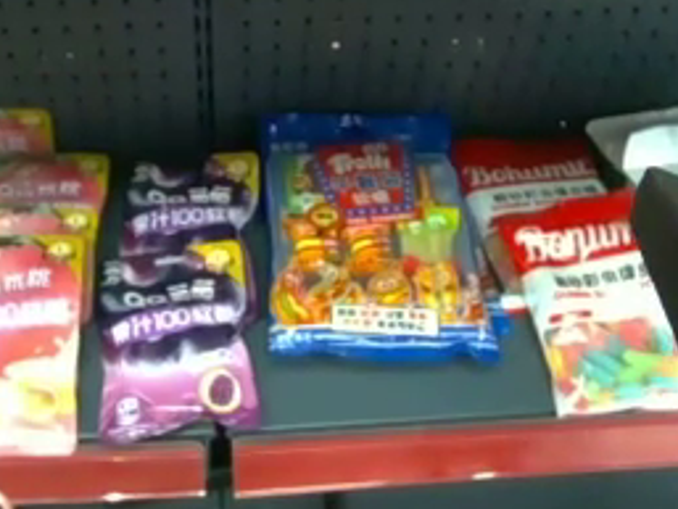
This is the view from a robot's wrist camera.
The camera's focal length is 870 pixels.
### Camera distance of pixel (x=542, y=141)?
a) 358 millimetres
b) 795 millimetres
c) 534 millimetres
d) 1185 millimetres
b) 795 millimetres

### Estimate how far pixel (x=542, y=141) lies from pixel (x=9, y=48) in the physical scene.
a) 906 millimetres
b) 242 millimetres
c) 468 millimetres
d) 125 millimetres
c) 468 millimetres

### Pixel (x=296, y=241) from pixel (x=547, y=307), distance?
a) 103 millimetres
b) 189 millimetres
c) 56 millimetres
b) 189 millimetres

